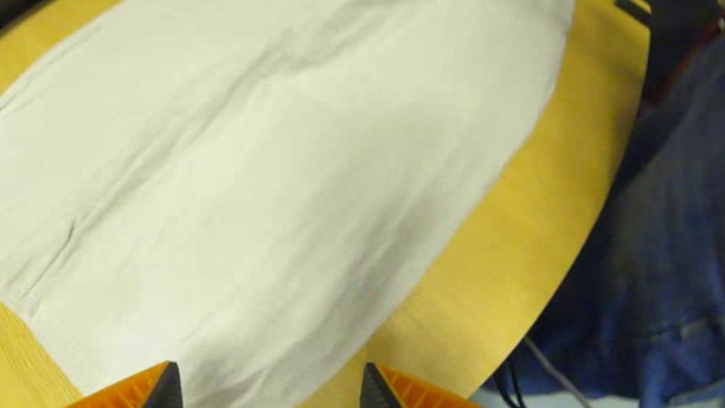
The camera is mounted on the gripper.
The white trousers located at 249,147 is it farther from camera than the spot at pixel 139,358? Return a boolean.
true
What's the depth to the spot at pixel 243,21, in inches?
10.3in
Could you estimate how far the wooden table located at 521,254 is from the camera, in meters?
0.223m
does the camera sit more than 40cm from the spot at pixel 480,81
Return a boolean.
false
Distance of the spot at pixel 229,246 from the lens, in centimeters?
19.6cm
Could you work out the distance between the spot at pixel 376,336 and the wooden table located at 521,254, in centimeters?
10.7cm
